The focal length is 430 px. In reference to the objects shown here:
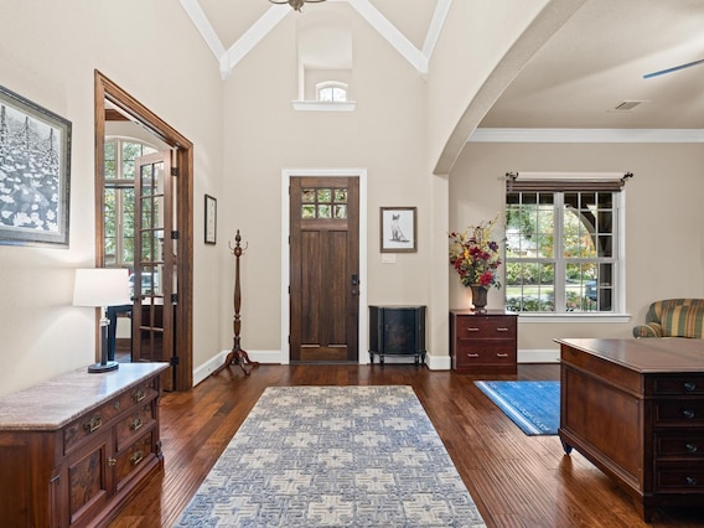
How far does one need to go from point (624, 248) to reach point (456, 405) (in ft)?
11.5

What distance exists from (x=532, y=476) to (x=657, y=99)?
4.18 meters

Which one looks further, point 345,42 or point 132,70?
point 345,42

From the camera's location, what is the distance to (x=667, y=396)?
204cm

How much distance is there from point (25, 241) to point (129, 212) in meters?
5.00

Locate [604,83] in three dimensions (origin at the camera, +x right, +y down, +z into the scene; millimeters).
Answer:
(2448, -1749, 4148)

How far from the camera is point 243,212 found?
17.9 ft

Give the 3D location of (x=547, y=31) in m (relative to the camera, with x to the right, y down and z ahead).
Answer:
(1.02, -1.21, 2.23)

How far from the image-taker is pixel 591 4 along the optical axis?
2.89 meters

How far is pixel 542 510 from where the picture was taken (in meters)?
2.17

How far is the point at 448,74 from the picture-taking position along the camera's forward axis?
13.7 feet

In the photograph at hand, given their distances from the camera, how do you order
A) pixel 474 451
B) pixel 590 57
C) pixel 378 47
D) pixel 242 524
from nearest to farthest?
pixel 242 524 → pixel 474 451 → pixel 590 57 → pixel 378 47

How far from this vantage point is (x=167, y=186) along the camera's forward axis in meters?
4.22

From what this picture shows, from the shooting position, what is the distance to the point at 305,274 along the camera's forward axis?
17.8 ft

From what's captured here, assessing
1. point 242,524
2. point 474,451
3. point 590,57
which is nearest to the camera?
point 242,524

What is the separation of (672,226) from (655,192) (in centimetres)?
49

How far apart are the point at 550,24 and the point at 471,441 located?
2.61m

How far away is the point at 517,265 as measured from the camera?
5707 mm

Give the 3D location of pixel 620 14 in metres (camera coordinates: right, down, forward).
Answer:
(1.89, -1.76, 3.01)

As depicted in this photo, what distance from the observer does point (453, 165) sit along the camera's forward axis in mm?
5081

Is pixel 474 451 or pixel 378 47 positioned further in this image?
pixel 378 47

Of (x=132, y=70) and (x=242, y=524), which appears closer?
(x=242, y=524)

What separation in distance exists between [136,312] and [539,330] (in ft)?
15.7
